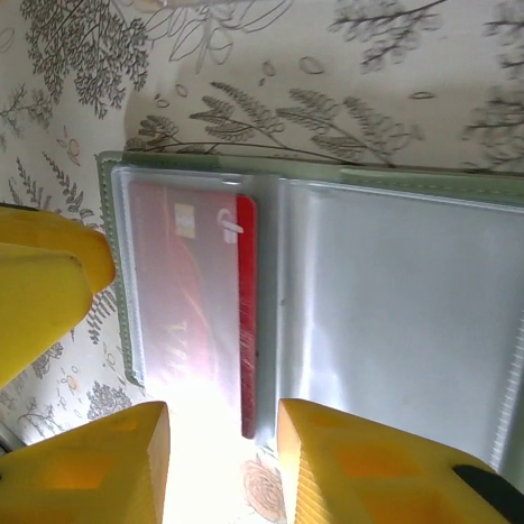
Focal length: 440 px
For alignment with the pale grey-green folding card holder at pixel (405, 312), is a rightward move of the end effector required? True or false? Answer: True.
